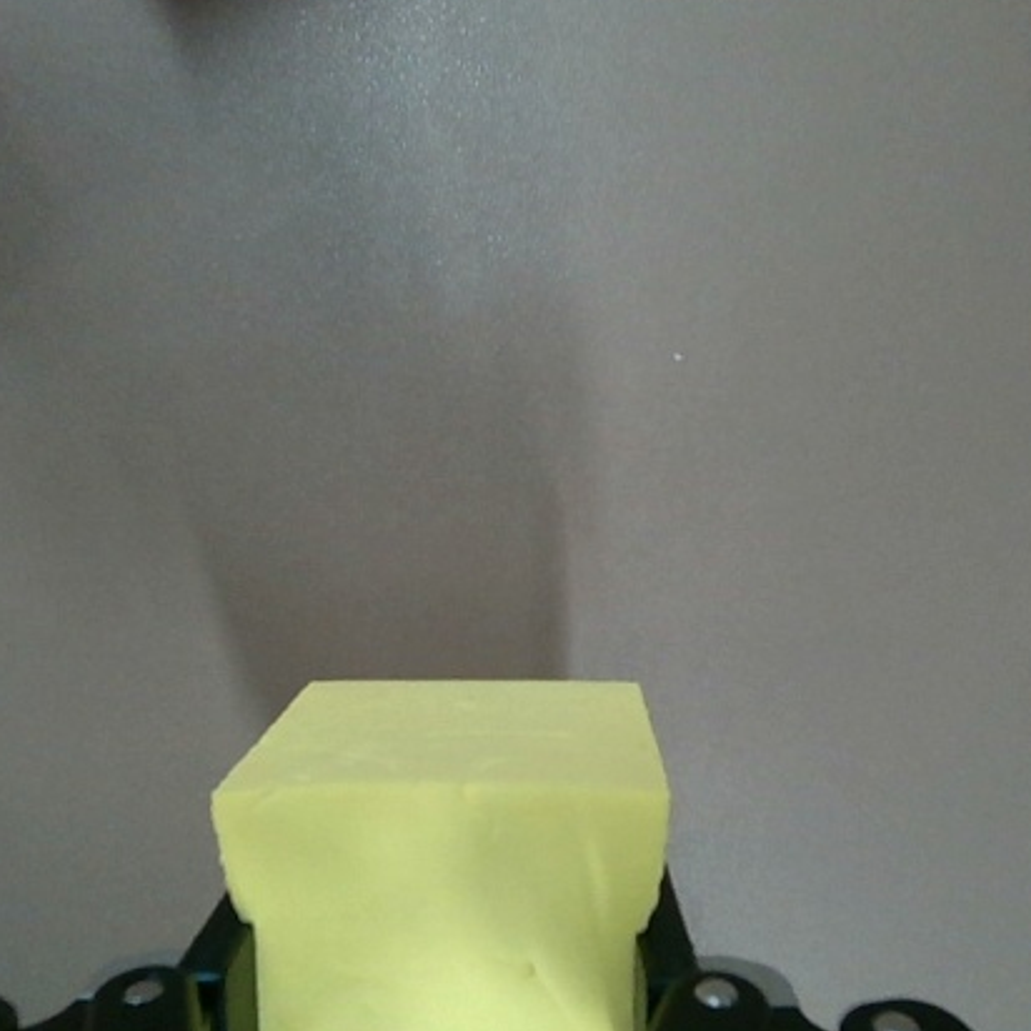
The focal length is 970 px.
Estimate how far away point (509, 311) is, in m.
0.217
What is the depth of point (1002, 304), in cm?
22.4
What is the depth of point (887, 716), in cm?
23.7
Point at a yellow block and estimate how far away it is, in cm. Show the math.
Location: (444, 844)
Opposite edges: (253, 922), (644, 922)
Apparent size = 644 − 253 = 391 px
Physical size ≈ 5.4 cm
Distance from the camera = focal length × physical size / apparent size = 970 × 5.4 / 391 = 13.4 cm
